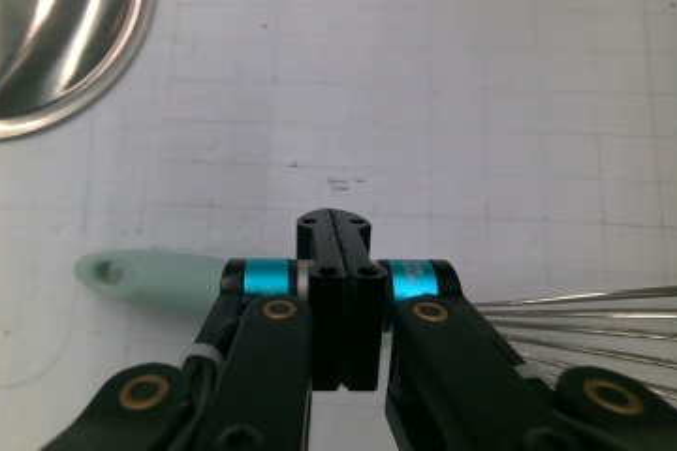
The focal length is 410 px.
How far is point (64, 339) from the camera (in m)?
0.17
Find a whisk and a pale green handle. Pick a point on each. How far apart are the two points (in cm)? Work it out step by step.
Whisk: at (617, 331), depth ≈ 16.4 cm
Pale green handle: at (166, 280), depth ≈ 15.6 cm
Gap across the image ≈ 18.1 cm
Depth gap = 16.4 - 15.6 = 0.8 cm
Total distance = √(gap across the image² + depth gap²) = √(18.1² + 0.8²) = 18.1 cm
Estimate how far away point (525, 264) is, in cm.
16.9
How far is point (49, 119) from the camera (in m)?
0.19
